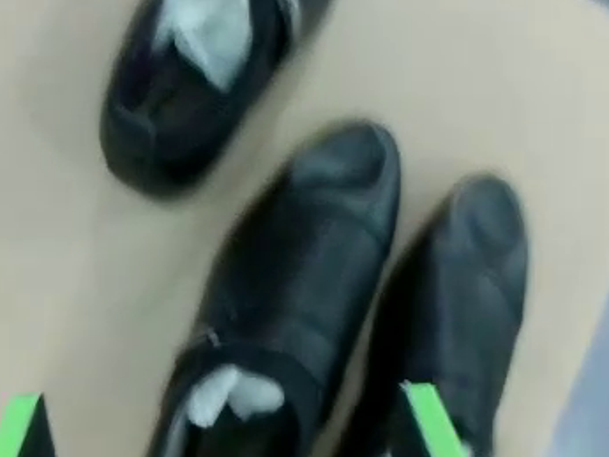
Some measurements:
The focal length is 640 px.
The single shoe at (x=225, y=23) appears at a camera distance of 34.3 cm.
The actual distance between the single shoe at (x=225, y=23) and the surface at (x=519, y=343) is close to 26.6 cm.
The picture puts the surface at (x=574, y=73) at a depth of 43.1 cm.
